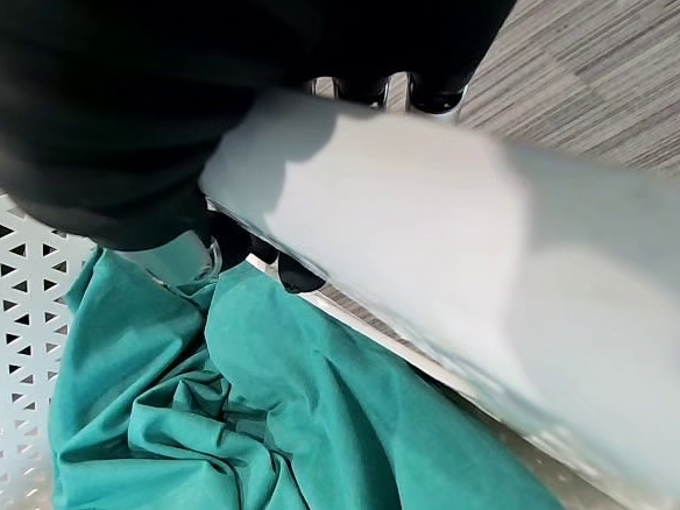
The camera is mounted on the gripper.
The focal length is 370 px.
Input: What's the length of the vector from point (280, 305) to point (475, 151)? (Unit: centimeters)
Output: Around 11.8 cm.
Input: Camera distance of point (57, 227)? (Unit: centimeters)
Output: Around 6.6 cm.
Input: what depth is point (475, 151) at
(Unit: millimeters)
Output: Around 55 mm.
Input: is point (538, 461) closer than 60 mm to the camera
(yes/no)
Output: No.
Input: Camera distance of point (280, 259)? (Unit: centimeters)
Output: Around 10.0 cm.
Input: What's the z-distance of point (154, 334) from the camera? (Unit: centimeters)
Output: Around 17.6 cm.
